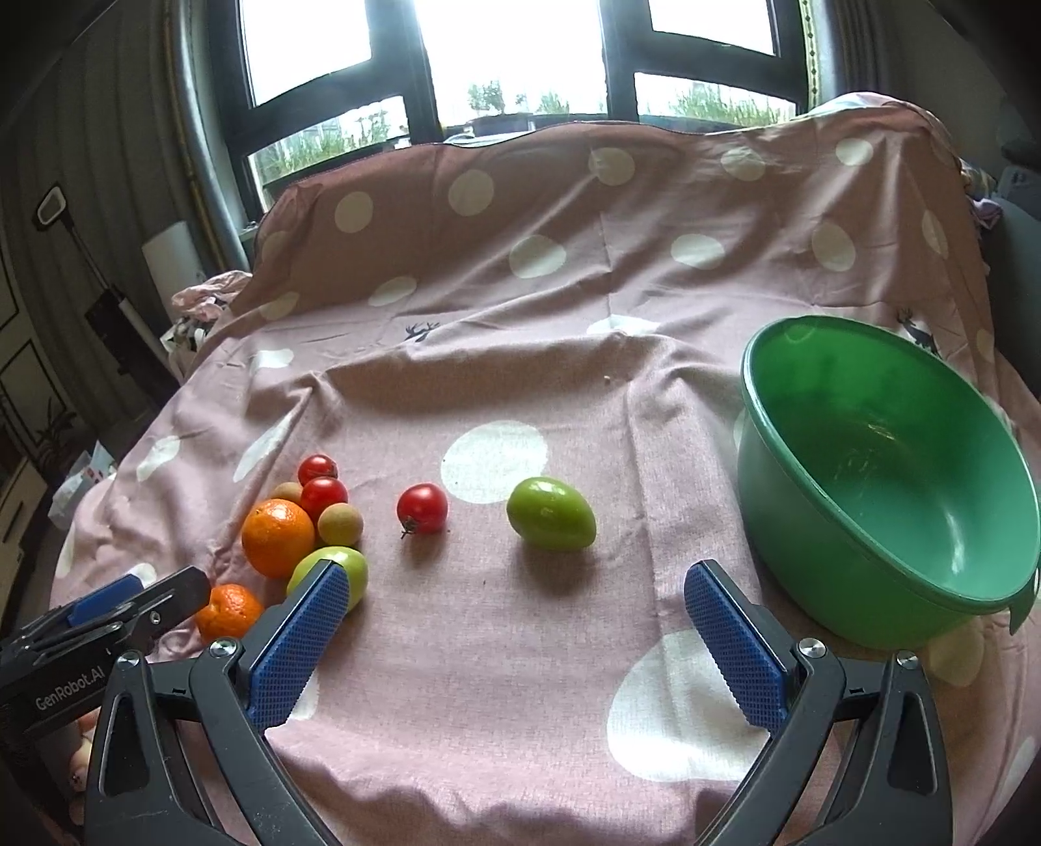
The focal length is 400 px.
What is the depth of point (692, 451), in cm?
19.4
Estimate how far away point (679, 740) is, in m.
0.111
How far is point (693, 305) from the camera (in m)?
0.365
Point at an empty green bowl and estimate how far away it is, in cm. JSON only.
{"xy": [768, 482], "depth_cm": 13.4}
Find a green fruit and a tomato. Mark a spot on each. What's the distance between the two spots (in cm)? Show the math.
Green fruit: pixel (550, 513), depth: about 18.4 cm
Tomato: pixel (423, 508), depth: about 20.5 cm
Offset across the image: about 6.5 cm
Depth offset = 20.5 - 18.4 = 2.1 cm
Distance = sqrt(offset across the image^2 + depth offset^2) = sqrt(6.5^2 + 2.1^2) = 6.8 cm
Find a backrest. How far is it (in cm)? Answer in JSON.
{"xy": [586, 196], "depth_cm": 44.8}
